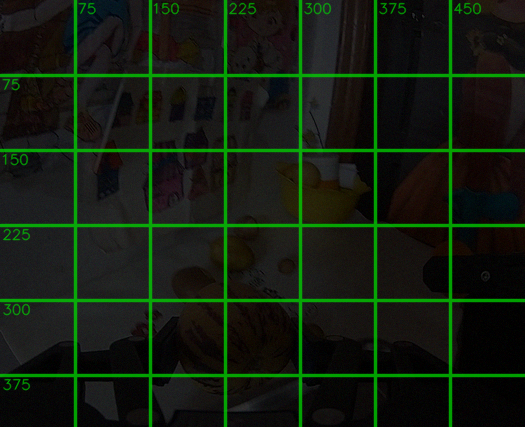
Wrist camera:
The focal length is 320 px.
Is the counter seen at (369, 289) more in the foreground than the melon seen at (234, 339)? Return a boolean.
False

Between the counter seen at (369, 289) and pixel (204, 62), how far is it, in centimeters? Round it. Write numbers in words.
Forty-six centimetres.

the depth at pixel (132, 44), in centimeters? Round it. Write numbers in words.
Thirty-five centimetres.

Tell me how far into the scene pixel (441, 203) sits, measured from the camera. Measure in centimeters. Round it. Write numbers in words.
Eighty-six centimetres.

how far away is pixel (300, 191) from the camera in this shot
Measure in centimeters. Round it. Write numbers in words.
Sixty-five centimetres.

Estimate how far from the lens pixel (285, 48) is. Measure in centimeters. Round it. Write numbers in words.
Sixty-four centimetres.

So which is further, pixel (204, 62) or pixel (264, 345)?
Pixel (204, 62).

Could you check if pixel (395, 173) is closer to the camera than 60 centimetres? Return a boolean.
False

